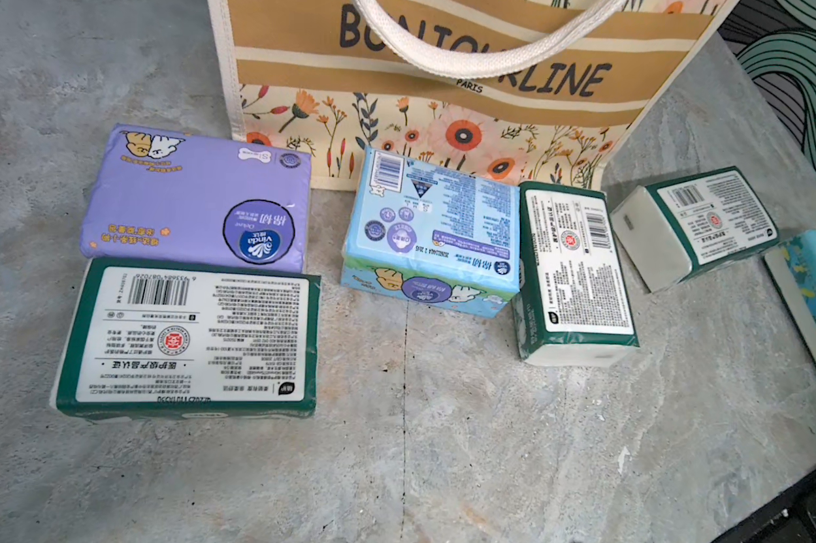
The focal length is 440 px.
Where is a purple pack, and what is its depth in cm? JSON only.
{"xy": [202, 200], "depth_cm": 29.6}
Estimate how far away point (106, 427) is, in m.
0.288
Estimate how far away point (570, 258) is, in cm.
35.5
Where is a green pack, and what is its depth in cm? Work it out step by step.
Location: (193, 341)
Edge pixels: (183, 417), (187, 264)
Apparent size = √((187 - 183)² + (417 - 264)²) = 153 px
Physical size ≈ 8.9 cm
Depth = focal length · physical size / apparent size = 440 · 8.9 / 153 = 25.6 cm
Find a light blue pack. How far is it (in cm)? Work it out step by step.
Location: (432, 232)
Edge pixels: (353, 216), (517, 253)
Apparent size = √((517 - 353)² + (253 - 216)²) = 168 px
Physical size ≈ 12.9 cm
Depth = focal length · physical size / apparent size = 440 · 12.9 / 168 = 33.8 cm
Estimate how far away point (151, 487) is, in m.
0.283
